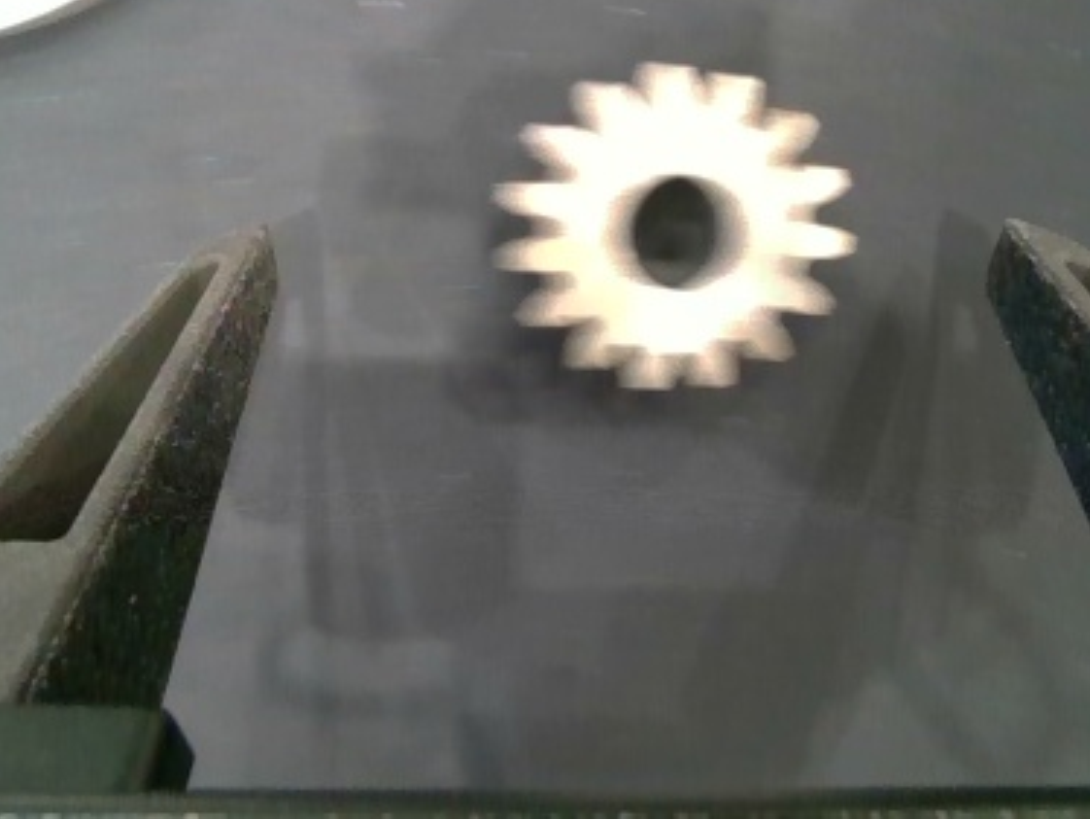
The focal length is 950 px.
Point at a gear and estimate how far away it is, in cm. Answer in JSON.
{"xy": [671, 246], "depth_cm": 14.4}
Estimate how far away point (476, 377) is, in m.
0.150
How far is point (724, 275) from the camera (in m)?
0.120
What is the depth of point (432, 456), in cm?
15.4
